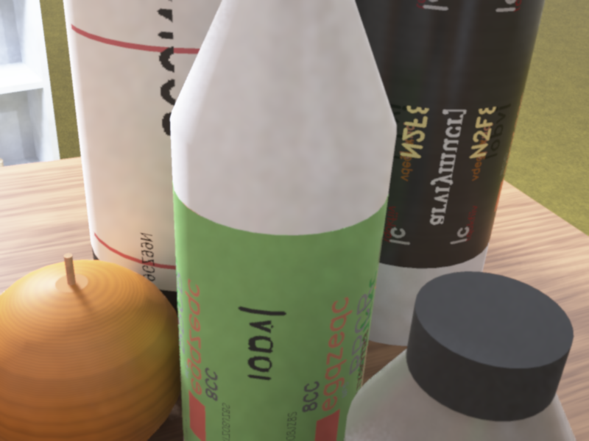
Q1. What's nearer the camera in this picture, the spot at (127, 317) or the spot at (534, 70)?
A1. The spot at (127, 317) is closest.

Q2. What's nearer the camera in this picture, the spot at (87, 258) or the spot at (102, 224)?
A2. The spot at (102, 224) is closest.

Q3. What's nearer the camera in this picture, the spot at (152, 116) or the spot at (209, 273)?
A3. The spot at (209, 273) is closest.

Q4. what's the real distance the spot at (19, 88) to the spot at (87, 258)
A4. Estimated: 141.0 centimetres.

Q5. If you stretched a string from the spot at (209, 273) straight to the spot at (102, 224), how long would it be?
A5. It's about 9.4 centimetres.

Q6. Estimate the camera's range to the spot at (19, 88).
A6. I'd say 159.8 centimetres.

